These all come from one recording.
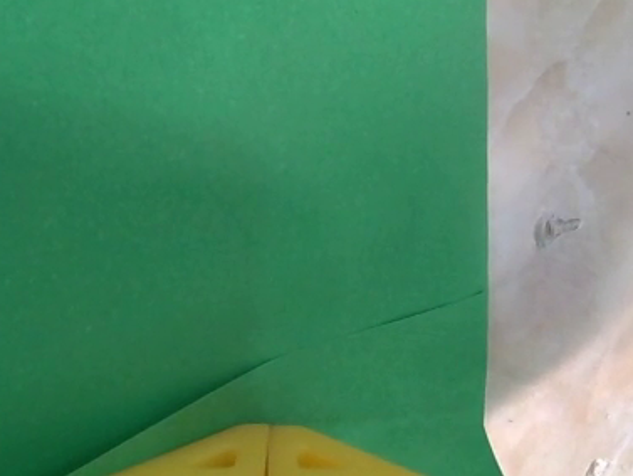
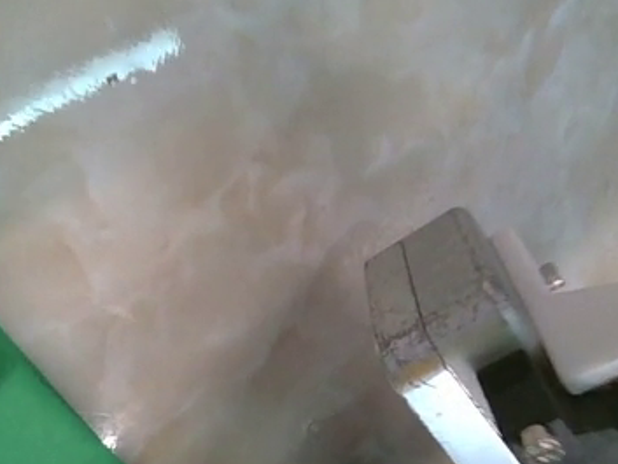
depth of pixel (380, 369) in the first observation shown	107 mm
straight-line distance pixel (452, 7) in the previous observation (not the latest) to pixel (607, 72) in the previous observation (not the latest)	47 mm
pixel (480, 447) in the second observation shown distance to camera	104 mm
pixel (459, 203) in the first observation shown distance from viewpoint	110 mm
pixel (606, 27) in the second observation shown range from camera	250 mm
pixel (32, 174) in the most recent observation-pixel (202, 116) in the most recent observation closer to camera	Pixel (32, 174) in the most recent observation
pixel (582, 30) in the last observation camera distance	240 mm
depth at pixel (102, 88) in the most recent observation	135 mm
